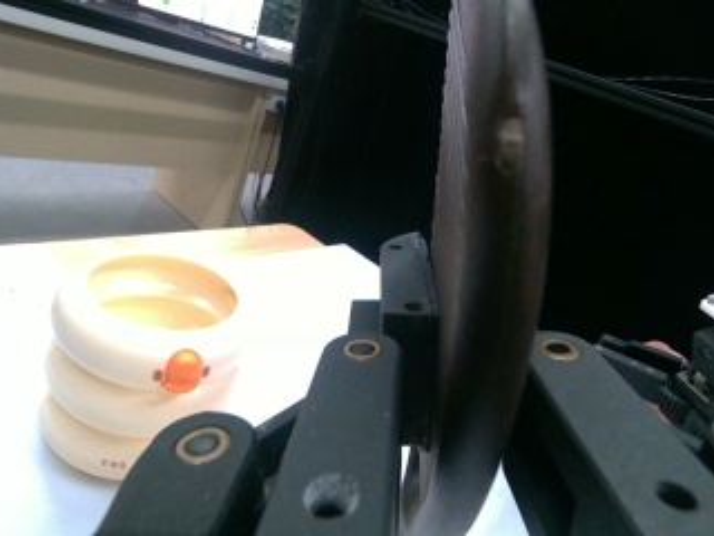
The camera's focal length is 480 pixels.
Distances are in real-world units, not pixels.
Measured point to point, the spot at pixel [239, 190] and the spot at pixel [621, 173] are one hundred thirty-nine centimetres apart.
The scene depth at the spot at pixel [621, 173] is one hundred six centimetres.
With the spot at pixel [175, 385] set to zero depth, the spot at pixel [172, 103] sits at one hundred thirty-eight centimetres.
